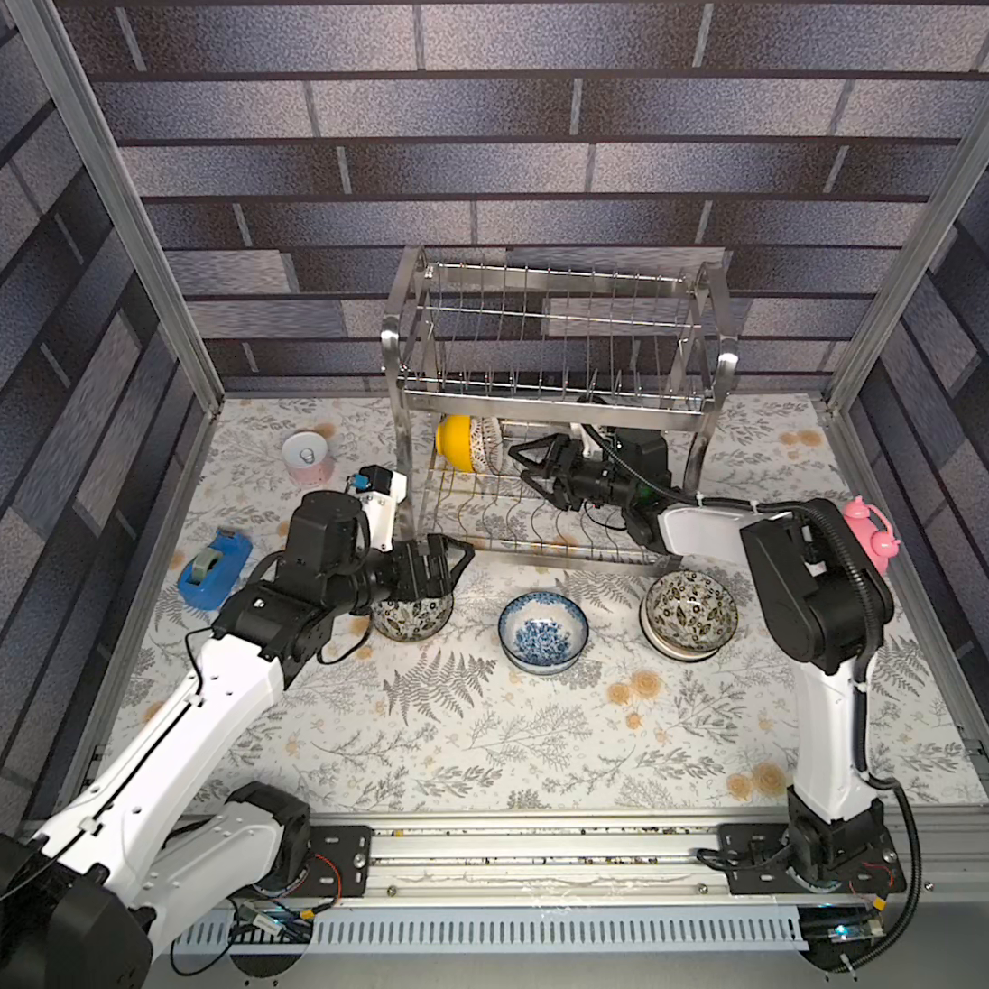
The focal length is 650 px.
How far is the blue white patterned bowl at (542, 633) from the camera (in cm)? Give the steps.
Real size ≈ 12.0 cm
Edge pixels: (498, 633), (587, 633)
Size in pixels = 587 - 498 = 89 px
Distance from the camera = focal length × real size / size in pixels = 650 × 12.0 / 89 = 87.6 cm
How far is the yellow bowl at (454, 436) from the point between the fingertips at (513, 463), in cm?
12.0
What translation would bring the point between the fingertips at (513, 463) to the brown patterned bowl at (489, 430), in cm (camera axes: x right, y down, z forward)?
-3.7, -5.3, 15.2
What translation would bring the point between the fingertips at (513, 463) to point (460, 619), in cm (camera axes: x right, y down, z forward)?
-7.8, 22.7, -0.7
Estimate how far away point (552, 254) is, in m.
1.053
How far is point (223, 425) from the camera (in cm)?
119.3
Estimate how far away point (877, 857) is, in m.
0.754
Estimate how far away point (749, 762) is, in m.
0.827
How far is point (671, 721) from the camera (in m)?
0.862
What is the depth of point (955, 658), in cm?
96.7
